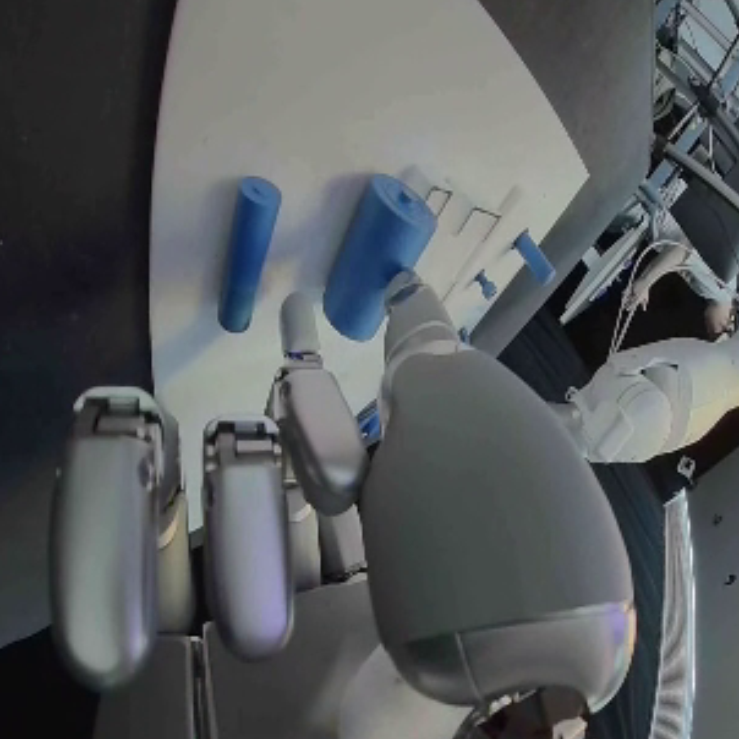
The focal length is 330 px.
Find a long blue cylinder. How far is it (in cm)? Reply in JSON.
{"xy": [258, 204], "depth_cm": 9.4}
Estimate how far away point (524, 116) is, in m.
0.16
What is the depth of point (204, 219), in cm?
9.9
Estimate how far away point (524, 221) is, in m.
0.27
